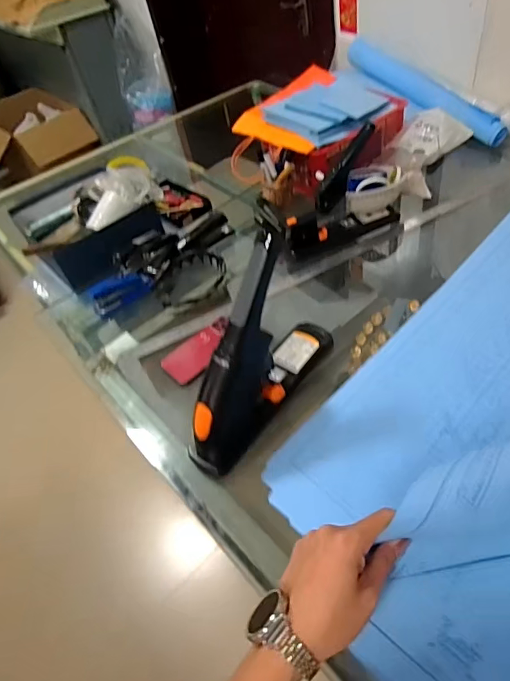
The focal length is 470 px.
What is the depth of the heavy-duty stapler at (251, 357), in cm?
72.0
